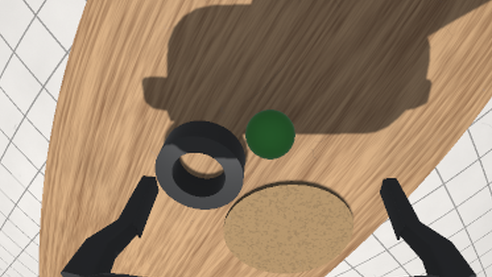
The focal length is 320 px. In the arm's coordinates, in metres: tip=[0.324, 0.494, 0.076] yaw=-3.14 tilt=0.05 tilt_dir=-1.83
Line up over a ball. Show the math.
Ball: pixel (269, 133)
Going straight down, the gripper lands at: (268, 157)
Offset right in the image ≈ 0.001 m
Offset up in the image ≈ 0.014 m
Image right, in the arm's axes = (cos(yaw), sin(yaw)) = (cos(-3.14), sin(-3.14)) = (-1.000, -0.002)
Image up, in the arm's axes = (-sin(yaw), cos(yaw)) = (0.002, -1.000)
Move = offset right * image right + offset up * image up = 0.001 * (-1.000, -0.002) + 0.014 * (0.002, -1.000) = (-0.001, -0.014) m
New position = tip + move = (0.324, 0.494) + (-0.001, -0.014) = (0.323, 0.480) m
Length of the move = sqrt((-0.001)^2 + (-0.014)^2) = 0.014 m
Lined up before moving (within 0.02 m)? 0.014 < 0.02, so yes
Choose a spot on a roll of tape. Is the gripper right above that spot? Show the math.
Roll of tape: pixel (193, 185)
Going straight down, the gripper lands at: (268, 157)
Offset right in the image ≈ -0.047 m
Offset up in the image ≈ -0.032 m
Image right, in the arm's axes = (cos(yaw), sin(yaw)) = (cos(-3.14), sin(-3.14)) = (-1.000, -0.002)
Image up, in the arm's axes = (-sin(yaw), cos(yaw)) = (0.002, -1.000)
Move = offset right * image right + offset up * image up = -0.047 * (-1.000, -0.002) + (-0.032) * (0.002, -1.000) = (0.047, 0.032) m
New position = tip + move = (0.324, 0.494) + (0.047, 0.032) = (0.371, 0.526) m
Length of the move = sqrt(0.047^2 + 0.032^2) = 0.057 m
Lined up (within 0.02 m)? 0.057 >= 0.02, so no
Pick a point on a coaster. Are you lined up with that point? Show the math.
Coaster: pixel (288, 227)
Going straight down, the gripper lands at: (268, 157)
Offset right in the image ≈ 0.015 m
Offset up in the image ≈ -0.074 m
Image right, in the arm's axes = (cos(yaw), sin(yaw)) = (cos(-3.14), sin(-3.14)) = (-1.000, -0.002)
Image up, in the arm's axes = (-sin(yaw), cos(yaw)) = (0.002, -1.000)
Move = offset right * image right + offset up * image up = 0.015 * (-1.000, -0.002) + (-0.074) * (0.002, -1.000) = (-0.015, 0.074) m
New position = tip + move = (0.324, 0.494) + (-0.015, 0.074) = (0.309, 0.568) m
Length of the move = sqrt((-0.015)^2 + 0.074^2) = 0.076 m
Lined up (within 0.02 m)? 0.076 >= 0.02, so no
